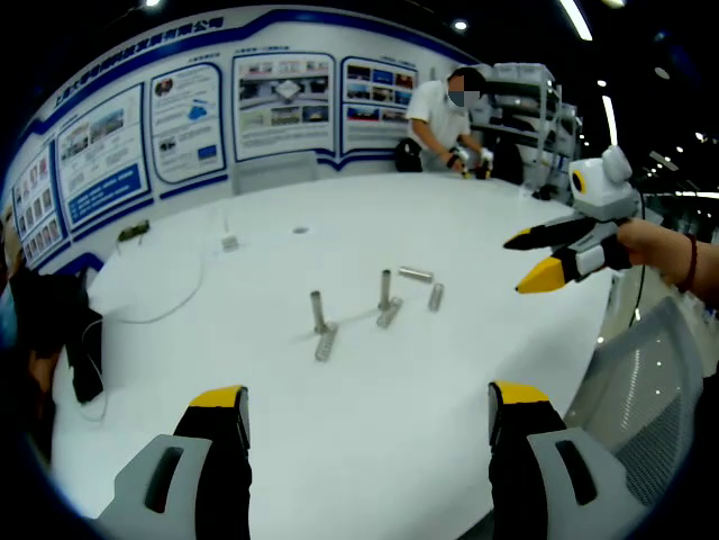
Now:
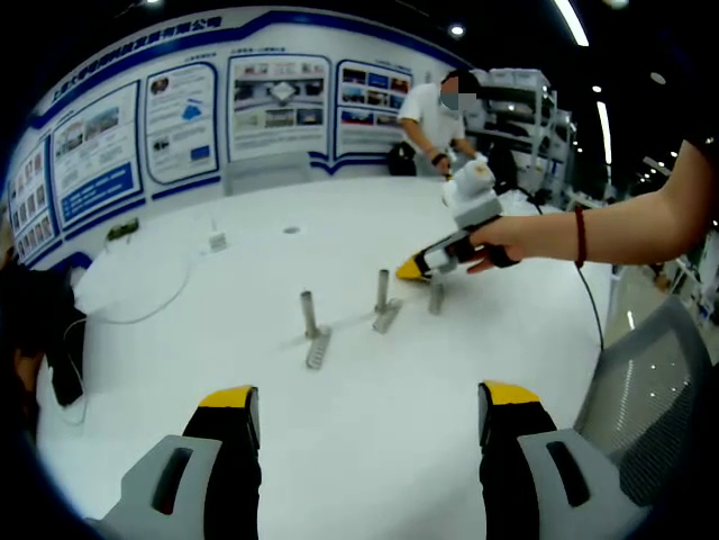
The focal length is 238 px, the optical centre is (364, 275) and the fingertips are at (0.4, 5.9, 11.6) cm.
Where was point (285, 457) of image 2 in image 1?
[292, 450]
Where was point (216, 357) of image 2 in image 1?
[230, 353]
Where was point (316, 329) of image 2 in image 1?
[324, 325]
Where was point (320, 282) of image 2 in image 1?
[328, 281]
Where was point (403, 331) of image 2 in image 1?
[406, 327]
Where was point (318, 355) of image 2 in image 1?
[326, 349]
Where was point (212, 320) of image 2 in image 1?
[227, 318]
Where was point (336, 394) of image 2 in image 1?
[342, 385]
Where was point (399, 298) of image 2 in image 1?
[401, 296]
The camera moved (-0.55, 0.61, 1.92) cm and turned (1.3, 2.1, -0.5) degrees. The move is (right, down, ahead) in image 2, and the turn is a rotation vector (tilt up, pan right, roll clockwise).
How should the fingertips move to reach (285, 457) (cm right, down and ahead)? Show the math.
Same point in image 1: (292, 450)
Lens distortion: too large to triangulate
Depth ≈ 14.1 cm
Right of the camera ≈ -6.2 cm
Down from the camera ≈ 14.4 cm
Offset = (right, down, depth) - fingertips = (-6.2, 14.4, 14.1) - (0.4, 5.9, 11.6) = (-6.6, 8.5, 2.5) cm
If I closed now, would that point be between the fingertips? no
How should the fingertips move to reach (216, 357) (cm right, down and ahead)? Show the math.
Same point in image 1: (230, 353)
Lens distortion: too large to triangulate
Depth ≈ 21.9 cm
Right of the camera ≈ -16.6 cm
Down from the camera ≈ 9.2 cm
Offset = (right, down, depth) - fingertips = (-16.6, 9.2, 21.9) - (0.4, 5.9, 11.6) = (-17.0, 3.3, 10.3) cm
If I closed now, would that point be between the fingertips? no
